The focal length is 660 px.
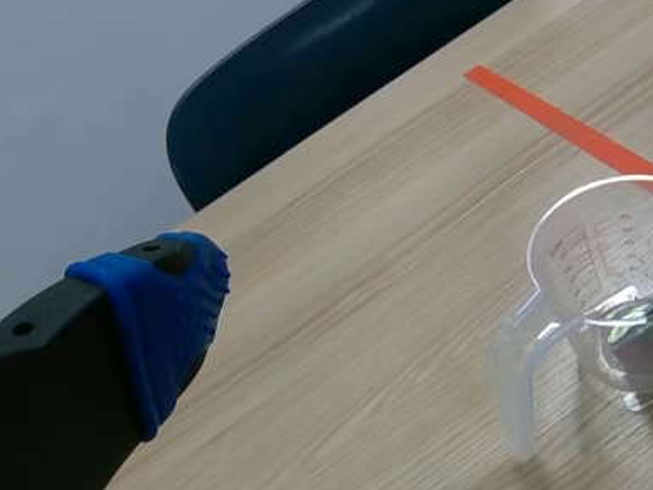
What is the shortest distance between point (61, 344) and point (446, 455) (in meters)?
0.315

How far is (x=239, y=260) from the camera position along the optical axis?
1.870ft

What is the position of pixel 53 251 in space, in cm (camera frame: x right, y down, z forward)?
(-33.1, 0.8, 84.3)

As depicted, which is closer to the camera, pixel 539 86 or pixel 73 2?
pixel 539 86

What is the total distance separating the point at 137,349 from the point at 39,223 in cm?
80.0

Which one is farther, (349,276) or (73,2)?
(73,2)

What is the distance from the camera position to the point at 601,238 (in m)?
0.347

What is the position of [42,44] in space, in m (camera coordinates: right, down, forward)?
(-0.362, -0.258, 0.885)

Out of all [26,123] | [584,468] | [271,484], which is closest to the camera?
[584,468]

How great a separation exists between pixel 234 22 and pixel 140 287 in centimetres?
129.0

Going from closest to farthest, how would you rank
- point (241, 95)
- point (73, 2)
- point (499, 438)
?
point (499, 438)
point (241, 95)
point (73, 2)

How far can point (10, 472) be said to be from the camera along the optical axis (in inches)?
3.12

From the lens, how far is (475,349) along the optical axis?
1.319 ft

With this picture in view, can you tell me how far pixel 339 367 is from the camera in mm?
442

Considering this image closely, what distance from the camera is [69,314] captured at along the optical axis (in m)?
0.089

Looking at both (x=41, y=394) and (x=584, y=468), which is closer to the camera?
(x=41, y=394)

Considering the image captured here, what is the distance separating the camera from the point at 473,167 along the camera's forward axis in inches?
20.29

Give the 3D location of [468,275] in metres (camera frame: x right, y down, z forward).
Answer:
(0.097, 0.021, 0.445)

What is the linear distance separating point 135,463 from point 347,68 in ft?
1.387

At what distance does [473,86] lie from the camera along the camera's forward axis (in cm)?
58.8

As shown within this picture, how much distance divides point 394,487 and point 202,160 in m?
0.393

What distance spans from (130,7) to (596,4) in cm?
72.8

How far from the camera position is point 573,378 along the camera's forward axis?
1.178ft
